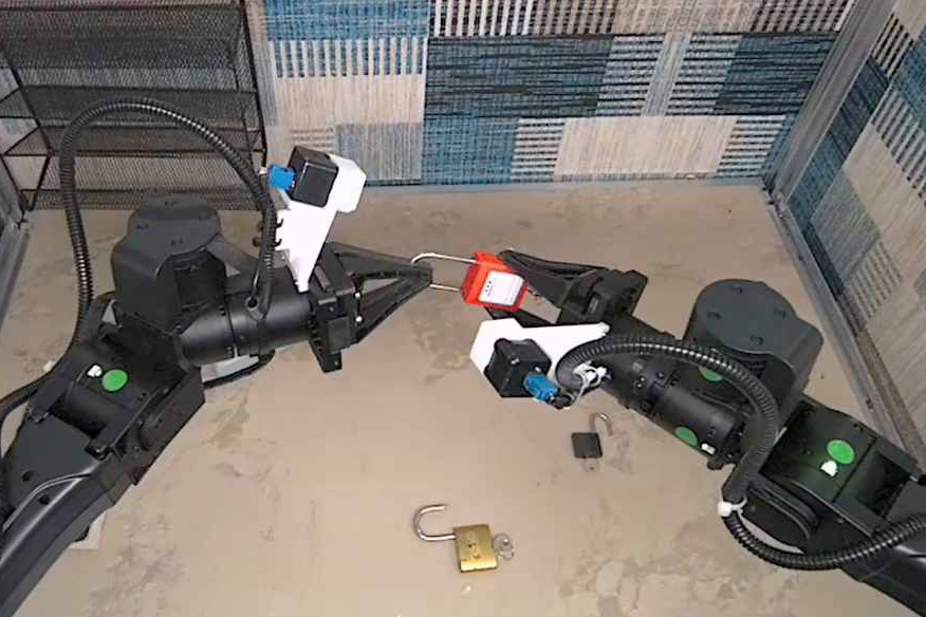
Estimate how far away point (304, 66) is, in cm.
111.1
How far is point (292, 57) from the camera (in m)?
1.105
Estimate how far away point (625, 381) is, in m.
0.546
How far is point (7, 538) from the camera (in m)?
0.438
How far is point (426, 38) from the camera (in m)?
1.090
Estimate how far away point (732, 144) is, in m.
1.241
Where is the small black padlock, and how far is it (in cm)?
(581, 444), 96.7 cm
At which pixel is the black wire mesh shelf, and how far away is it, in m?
(39, 48), 1.062 m
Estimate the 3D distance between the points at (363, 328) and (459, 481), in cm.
41.1
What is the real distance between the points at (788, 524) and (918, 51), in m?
0.776
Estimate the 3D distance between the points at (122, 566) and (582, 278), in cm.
60.6
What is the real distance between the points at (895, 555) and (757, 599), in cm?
45.8
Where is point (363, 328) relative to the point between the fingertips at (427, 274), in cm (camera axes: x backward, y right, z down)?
2.2, -4.9, 4.0
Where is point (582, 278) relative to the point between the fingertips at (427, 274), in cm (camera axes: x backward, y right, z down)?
4.4, 10.7, 0.3
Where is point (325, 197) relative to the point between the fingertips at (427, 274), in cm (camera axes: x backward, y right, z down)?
7.3, -7.4, -5.3
